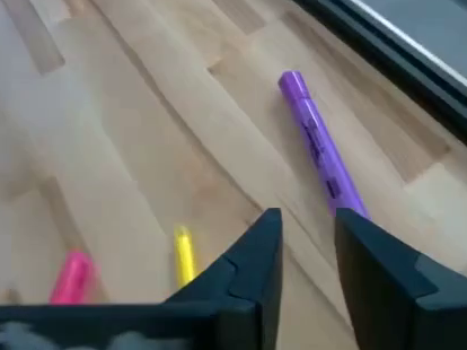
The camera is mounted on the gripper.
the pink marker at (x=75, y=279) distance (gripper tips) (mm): 172
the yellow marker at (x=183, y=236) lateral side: left
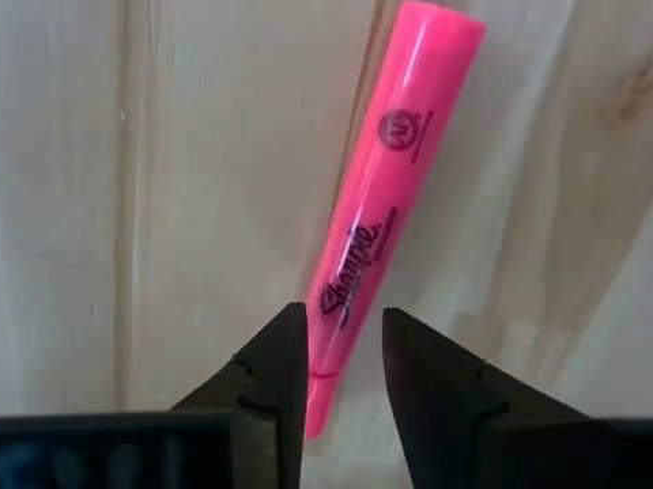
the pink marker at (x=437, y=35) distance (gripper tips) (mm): 67
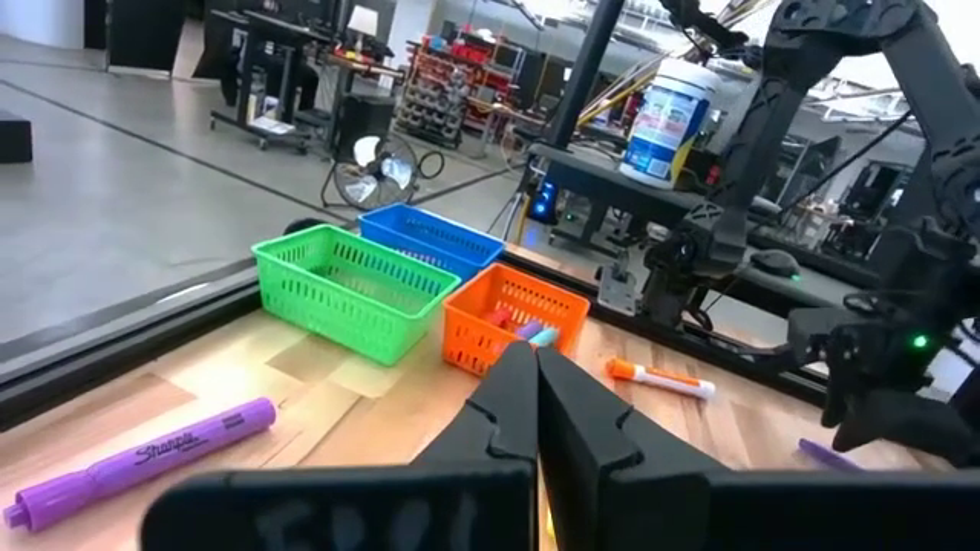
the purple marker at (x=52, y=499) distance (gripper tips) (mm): 241
